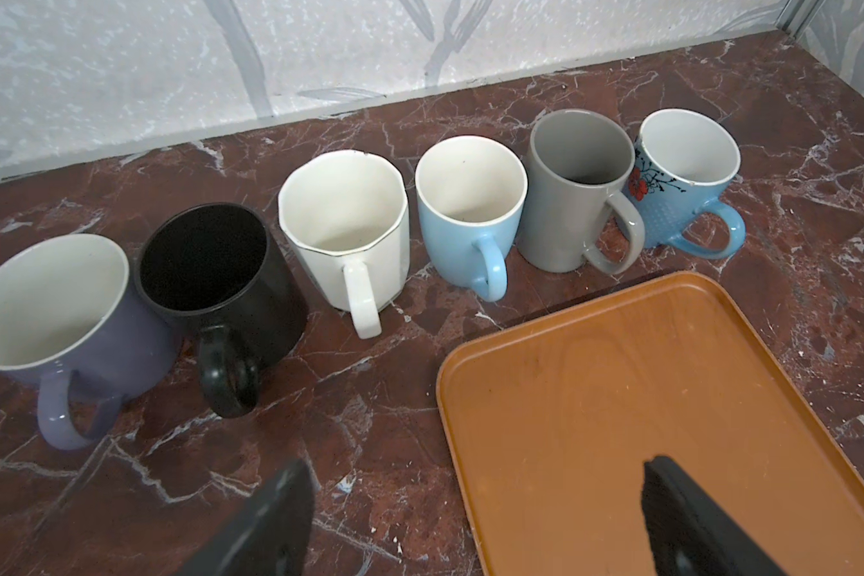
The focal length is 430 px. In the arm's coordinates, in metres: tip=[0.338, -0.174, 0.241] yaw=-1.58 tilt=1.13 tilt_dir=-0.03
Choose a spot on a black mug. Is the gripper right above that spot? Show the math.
Black mug: at (218, 273)
Going straight down, the gripper lands at: (452, 559)
Gap right in the picture: about -0.191 m
Gap up in the picture: about 0.171 m
Picture right, in the arm's axes = (cos(yaw), sin(yaw)) = (cos(-1.58), sin(-1.58)) = (-0.009, -1.000)
Picture up, in the arm's axes = (-sin(yaw), cos(yaw)) = (1.000, -0.009)
Move = gap right * picture right + gap up * picture up = -0.191 * (-0.009, -1.000) + 0.171 * (1.000, -0.009) = (0.173, 0.189) m
Goal = tip + move = (0.338, -0.174) + (0.173, 0.189) = (0.511, 0.015) m
Length of the move = sqrt(0.173^2 + 0.189^2) = 0.256 m
Lined up (within 0.02 m)? 0.256 >= 0.02, so no
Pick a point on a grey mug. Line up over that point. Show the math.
Grey mug: at (571, 193)
Going straight down, the gripper lands at: (452, 559)
Gap right in the picture: about 0.078 m
Gap up in the picture: about 0.198 m
Picture right, in the arm's axes = (cos(yaw), sin(yaw)) = (cos(-1.58), sin(-1.58)) = (-0.009, -1.000)
Picture up, in the arm's axes = (-sin(yaw), cos(yaw)) = (1.000, -0.009)
Move = gap right * picture right + gap up * picture up = 0.078 * (-0.009, -1.000) + 0.198 * (1.000, -0.009) = (0.197, -0.080) m
Goal = tip + move = (0.338, -0.174) + (0.197, -0.080) = (0.535, -0.254) m
Length of the move = sqrt(0.197^2 + (-0.080)^2) = 0.213 m
Lined up to begin with (within 0.02 m)? 0.213 >= 0.02, so no
